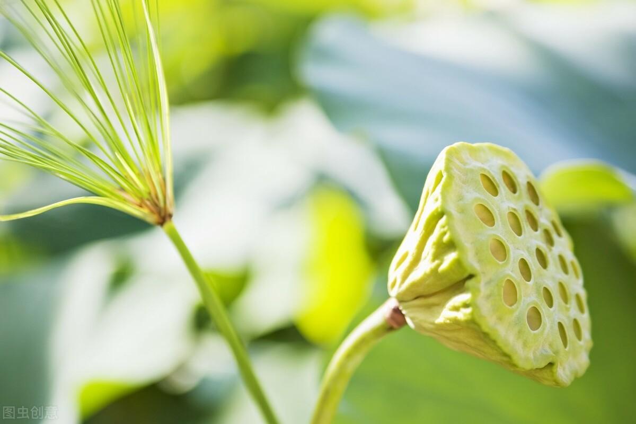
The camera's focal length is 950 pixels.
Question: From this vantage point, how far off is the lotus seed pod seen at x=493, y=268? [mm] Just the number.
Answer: 343

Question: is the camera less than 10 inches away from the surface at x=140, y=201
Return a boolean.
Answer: False

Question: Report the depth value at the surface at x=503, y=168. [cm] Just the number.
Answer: 36.8

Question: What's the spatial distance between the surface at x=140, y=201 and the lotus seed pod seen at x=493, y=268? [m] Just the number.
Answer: 0.144

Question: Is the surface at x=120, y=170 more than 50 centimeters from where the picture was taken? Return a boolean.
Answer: False

